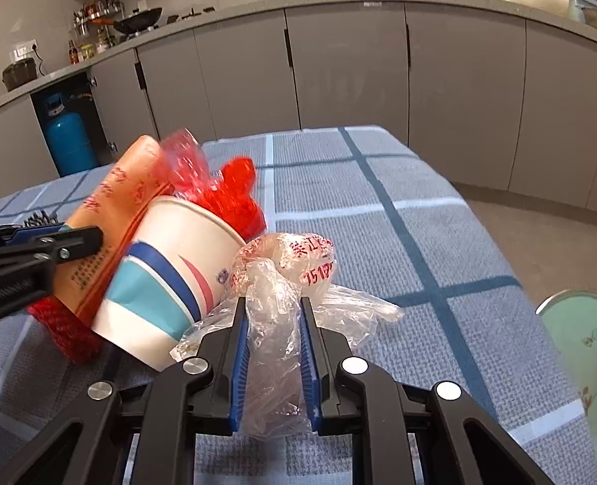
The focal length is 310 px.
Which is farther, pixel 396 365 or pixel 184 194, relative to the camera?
pixel 184 194

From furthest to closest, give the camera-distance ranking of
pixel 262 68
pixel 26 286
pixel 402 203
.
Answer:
pixel 262 68 > pixel 402 203 > pixel 26 286

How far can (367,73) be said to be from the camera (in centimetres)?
94.5

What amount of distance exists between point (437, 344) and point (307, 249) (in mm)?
94

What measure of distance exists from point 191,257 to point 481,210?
3.846 feet

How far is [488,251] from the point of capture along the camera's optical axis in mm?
208

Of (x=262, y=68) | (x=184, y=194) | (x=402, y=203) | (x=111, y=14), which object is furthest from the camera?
(x=111, y=14)

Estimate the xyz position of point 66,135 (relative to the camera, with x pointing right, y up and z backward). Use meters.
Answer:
(-1.341, 0.624, -1.372)

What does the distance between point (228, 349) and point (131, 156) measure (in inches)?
7.49

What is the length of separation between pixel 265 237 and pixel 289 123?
3.709 ft

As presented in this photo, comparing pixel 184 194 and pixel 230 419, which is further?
pixel 184 194

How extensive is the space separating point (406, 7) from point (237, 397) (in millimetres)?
1095

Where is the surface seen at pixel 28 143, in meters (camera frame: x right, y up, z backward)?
(-1.370, 0.501, -1.083)

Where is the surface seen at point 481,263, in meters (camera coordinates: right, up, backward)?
(0.134, -0.017, -0.200)

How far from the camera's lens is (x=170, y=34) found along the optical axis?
1063 millimetres

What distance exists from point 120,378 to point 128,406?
0.388ft

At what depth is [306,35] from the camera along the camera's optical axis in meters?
0.922

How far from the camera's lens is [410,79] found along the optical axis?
901 millimetres

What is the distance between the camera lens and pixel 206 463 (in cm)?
11.6

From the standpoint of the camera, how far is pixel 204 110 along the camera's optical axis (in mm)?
1275

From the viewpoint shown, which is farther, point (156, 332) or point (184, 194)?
point (184, 194)

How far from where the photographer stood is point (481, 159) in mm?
970

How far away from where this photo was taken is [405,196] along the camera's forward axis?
0.910 ft
